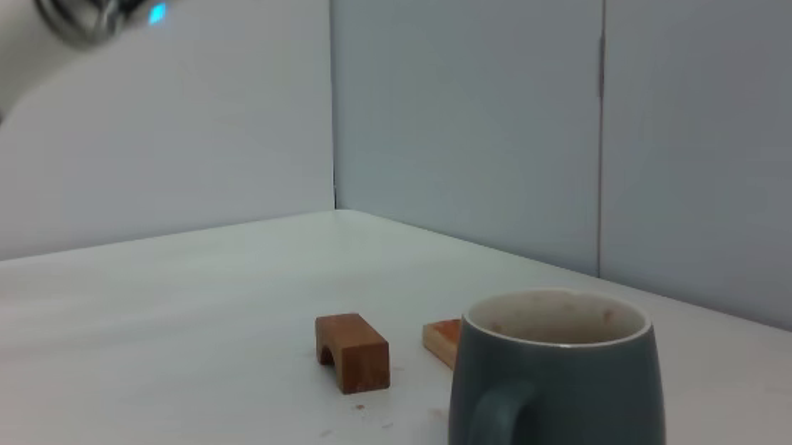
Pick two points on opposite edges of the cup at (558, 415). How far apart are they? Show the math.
True size ≈ 8.7 cm
Endpoints: (450, 415), (663, 415)
Size in pixels = 663 - 450 = 213 px
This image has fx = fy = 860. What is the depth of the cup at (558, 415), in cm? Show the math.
Depth = focal length * true size / size in pixels = 860 * 8.7 / 213 = 35.1 cm
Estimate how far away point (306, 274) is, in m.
0.776
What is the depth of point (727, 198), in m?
0.618
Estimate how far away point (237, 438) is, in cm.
46.0
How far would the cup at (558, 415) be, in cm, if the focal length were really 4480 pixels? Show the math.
Depth = focal length * true size / size in pixels = 4480 * 8.7 / 213 = 183.0 cm
